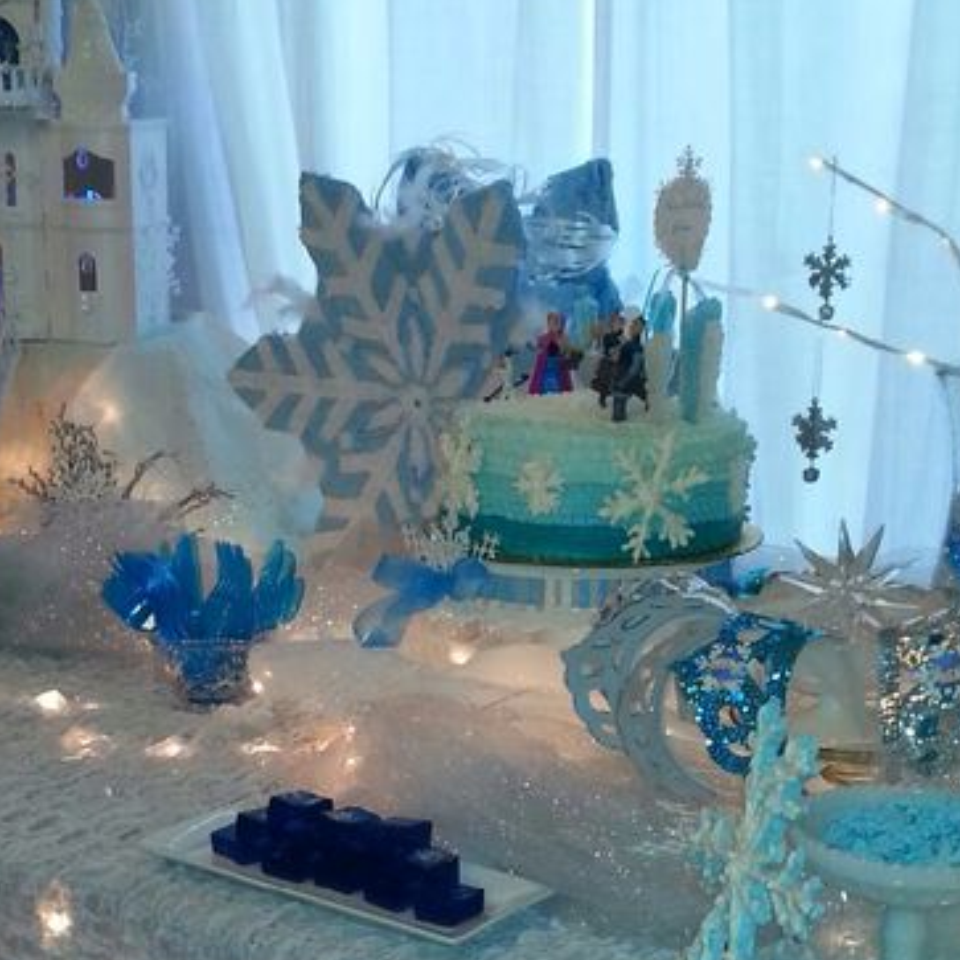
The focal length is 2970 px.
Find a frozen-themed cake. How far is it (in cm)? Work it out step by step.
Position in the image: (601, 480)
Edge pixels: (458, 469), (747, 490)
Apparent span = √((747 - 458)² + (490 - 469)²) = 290 px
Physical span ≈ 23.5 cm
Depth = focal length × physical span / apparent span = 2970 × 23.5 / 290 = 240.7 cm
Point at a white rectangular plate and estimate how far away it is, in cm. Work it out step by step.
Position in the image: (350, 903)
Edge pixels: (144, 844), (530, 908)
Apparent span = √((530 - 144)² + (908 - 844)²) = 391 px
Physical span ≈ 28.9 cm
Depth = focal length × physical span / apparent span = 2970 × 28.9 / 391 = 219.5 cm
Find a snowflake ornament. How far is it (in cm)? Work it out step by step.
Position in the image: (387, 345)
Edge pixels: (318, 530), (461, 191)
Apparent span = √((461 - 318)² + (530 - 191)²) = 368 px
Physical span ≈ 31.6 cm
Depth = focal length × physical span / apparent span = 2970 × 31.6 / 368 = 255.0 cm
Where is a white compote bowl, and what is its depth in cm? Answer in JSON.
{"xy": [911, 900], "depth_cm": 194.4}
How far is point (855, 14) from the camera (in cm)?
278.8
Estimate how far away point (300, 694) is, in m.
2.501
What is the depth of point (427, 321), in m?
2.550
